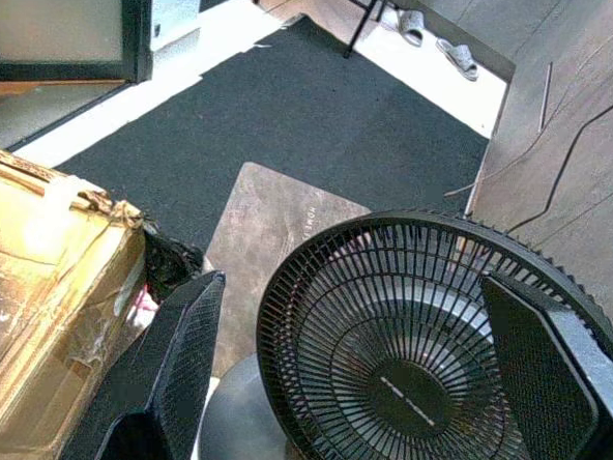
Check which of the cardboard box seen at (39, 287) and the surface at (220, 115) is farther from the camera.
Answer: surface at (220, 115)
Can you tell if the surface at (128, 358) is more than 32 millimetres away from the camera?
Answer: yes
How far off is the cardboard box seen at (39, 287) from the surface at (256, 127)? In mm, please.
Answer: 826
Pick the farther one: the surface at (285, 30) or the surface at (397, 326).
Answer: surface at (285, 30)
